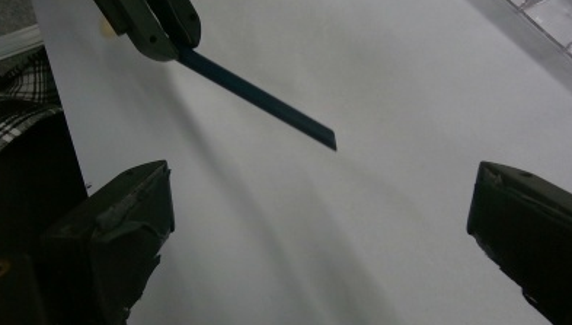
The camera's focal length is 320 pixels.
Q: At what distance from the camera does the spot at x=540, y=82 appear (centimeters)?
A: 20.3
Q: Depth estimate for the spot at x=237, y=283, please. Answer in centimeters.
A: 16.0
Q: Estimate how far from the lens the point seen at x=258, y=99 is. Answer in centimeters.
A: 11.5
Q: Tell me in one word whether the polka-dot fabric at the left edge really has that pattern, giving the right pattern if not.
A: Plaid
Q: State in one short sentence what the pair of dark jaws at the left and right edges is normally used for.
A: They are used to grip and hold objects.
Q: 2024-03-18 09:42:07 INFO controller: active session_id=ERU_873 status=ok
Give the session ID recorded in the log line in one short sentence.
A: The session ID is ERU_873.
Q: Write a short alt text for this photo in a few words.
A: Dark blue strip above a white surface
